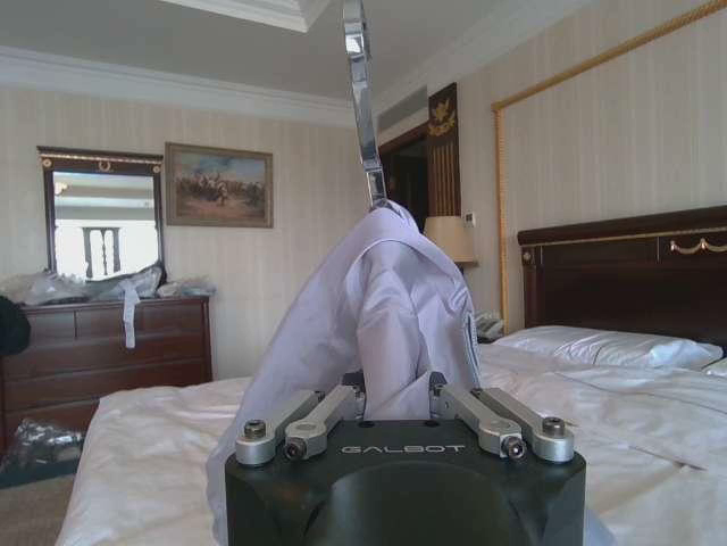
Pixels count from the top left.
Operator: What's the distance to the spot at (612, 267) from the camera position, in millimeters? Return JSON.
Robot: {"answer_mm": 2108}
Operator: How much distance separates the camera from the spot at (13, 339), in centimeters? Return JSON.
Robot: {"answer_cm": 246.5}
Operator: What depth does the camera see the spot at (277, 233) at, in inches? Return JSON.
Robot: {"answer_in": 148.2}
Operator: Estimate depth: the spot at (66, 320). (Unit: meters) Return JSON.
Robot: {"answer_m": 2.643}
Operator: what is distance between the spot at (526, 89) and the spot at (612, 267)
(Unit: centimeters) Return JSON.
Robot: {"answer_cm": 116.4}
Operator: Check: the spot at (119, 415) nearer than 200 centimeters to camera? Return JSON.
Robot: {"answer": true}
